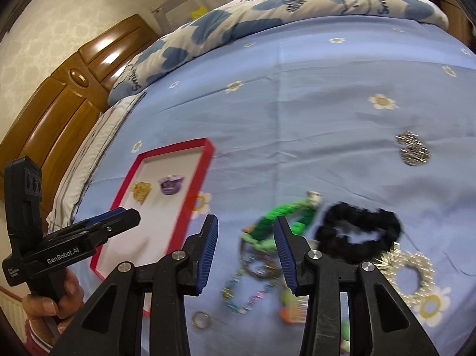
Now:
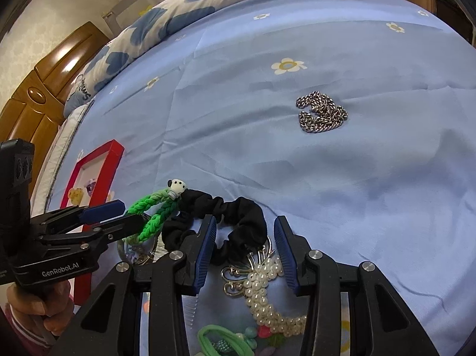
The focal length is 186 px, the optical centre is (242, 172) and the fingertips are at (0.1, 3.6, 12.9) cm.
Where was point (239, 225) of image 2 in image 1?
[383, 230]
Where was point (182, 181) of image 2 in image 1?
[320, 194]
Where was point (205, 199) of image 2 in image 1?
[355, 210]
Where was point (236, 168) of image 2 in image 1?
[366, 187]
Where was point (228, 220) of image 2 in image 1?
[373, 227]
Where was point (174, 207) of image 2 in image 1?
[316, 216]
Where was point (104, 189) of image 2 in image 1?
[196, 190]
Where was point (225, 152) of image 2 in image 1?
[352, 172]
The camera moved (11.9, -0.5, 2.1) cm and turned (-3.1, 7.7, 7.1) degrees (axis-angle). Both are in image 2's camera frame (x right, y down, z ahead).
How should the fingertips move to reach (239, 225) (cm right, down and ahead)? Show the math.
Match in image 1: (383, 230)
Lens distortion: too large to triangulate
Depth ≈ 12.2 cm
Right of the camera = (x - centre x) · depth / focal length = (239 - 242) · 12.2 / 186 = -0.2 cm
Down from the camera = (y - centre y) · depth / focal length = (225 - 172) · 12.2 / 186 = 3.5 cm
Offset = (right, down, depth) - fingertips = (-0.2, 3.5, 12.2) - (0.1, 3.6, 12.9) = (-0.3, -0.1, -0.7) cm
Between the fingers? yes
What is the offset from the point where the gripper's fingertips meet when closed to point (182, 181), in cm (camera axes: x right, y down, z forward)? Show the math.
Match in image 1: (320, 194)
Lens distortion: too large to triangulate
Depth ≈ 18.0 cm
Right of the camera ≈ -6.1 cm
Down from the camera ≈ 0.9 cm
Offset = (right, down, depth) - fingertips = (-6.1, 0.9, 18.0) - (0.1, 3.6, 12.9) = (-6.2, -2.7, 5.1) cm
Between the fingers? no
